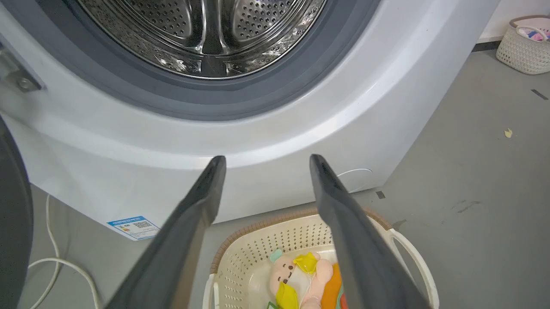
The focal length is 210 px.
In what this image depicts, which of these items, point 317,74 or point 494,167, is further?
point 494,167

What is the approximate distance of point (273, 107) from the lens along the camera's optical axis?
28.4 centimetres

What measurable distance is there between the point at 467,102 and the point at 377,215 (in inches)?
27.36

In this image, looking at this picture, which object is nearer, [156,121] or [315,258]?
[156,121]

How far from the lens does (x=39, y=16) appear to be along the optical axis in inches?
6.38

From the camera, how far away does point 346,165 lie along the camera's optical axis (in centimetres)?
39.9

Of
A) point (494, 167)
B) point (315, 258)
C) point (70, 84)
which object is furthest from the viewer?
point (494, 167)

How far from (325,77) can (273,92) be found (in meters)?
0.069

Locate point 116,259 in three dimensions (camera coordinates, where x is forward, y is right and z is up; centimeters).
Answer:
(47.9, -36.1, -25.7)

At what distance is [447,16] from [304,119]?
0.645 feet

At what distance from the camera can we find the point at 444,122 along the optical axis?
664 millimetres

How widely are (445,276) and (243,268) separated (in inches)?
16.21

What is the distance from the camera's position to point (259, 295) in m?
0.413

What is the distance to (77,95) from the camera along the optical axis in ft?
0.723

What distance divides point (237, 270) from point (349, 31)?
0.423 meters

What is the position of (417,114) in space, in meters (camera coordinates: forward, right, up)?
(0.322, 0.228, 0.055)

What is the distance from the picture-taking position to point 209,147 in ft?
1.037

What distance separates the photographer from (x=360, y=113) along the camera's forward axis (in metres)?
0.296

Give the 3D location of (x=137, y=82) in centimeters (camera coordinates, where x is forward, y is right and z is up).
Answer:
(23.7, -15.3, 7.7)

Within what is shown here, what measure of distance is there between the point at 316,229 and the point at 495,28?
1.220 metres

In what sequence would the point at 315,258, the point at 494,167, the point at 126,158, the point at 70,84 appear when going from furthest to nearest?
the point at 494,167 > the point at 315,258 > the point at 126,158 > the point at 70,84

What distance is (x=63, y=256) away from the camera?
0.490 m
